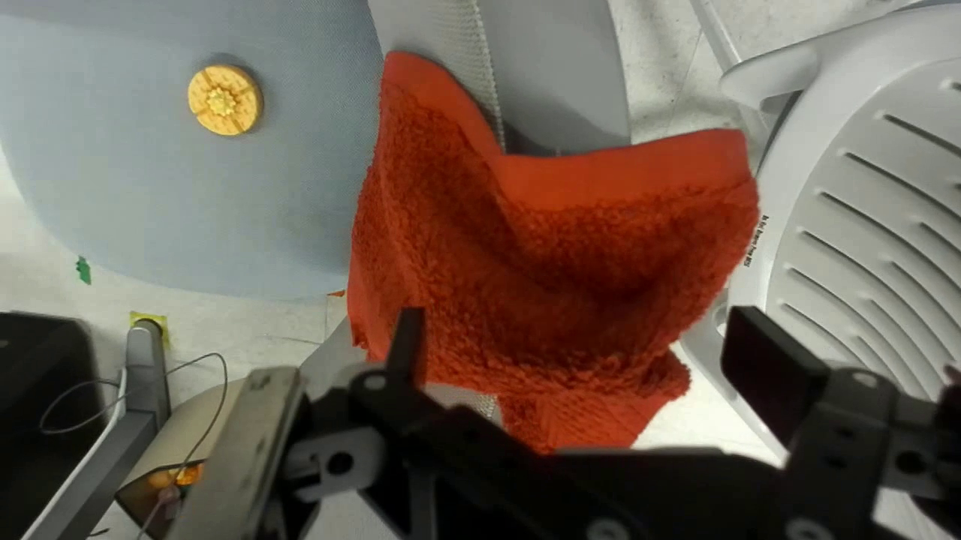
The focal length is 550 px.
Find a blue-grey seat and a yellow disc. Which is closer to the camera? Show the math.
Blue-grey seat: pixel (248, 224), depth: about 67.2 cm
Yellow disc: pixel (224, 100), depth: about 58.7 cm
Comparison: 58.7 < 67.2
Closer to the camera: yellow disc
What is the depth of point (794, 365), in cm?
12.2
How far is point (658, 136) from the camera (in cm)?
106.2
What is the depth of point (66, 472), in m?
1.236
